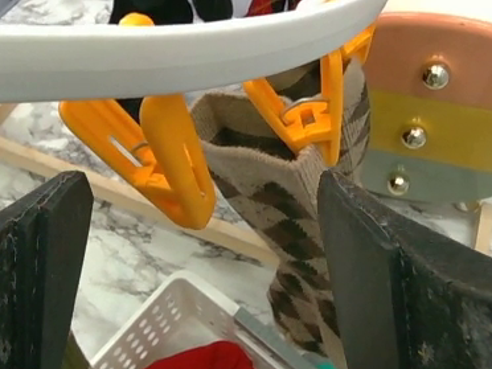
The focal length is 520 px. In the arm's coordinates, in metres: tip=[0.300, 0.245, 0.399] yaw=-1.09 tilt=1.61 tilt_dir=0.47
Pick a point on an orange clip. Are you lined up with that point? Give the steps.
Orange clip: at (156, 154)
Where the gripper would land, going straight down: (200, 185)
Error right in the image ≈ -0.009 m
Error up in the image ≈ -0.006 m, ignoring height (the point only appears above the landing spot because of the viewpoint)
Image right, in the arm's axes = (cos(yaw), sin(yaw)) = (cos(-1.09), sin(-1.09)) = (0.462, -0.887)
Image up, in the arm's axes = (-sin(yaw), cos(yaw)) = (0.887, 0.462)
Move = error right × image right + error up × image up = -0.009 × (0.462, -0.887) + (-0.006) × (0.887, 0.462) = (-0.009, 0.005) m
New position = tip + move = (0.300, 0.245) + (-0.009, 0.005) = (0.291, 0.250) m
Length of the move = √((-0.009)² + 0.005²) = 0.010 m
Lined up (within 0.02 m)? 0.010 < 0.02, so yes
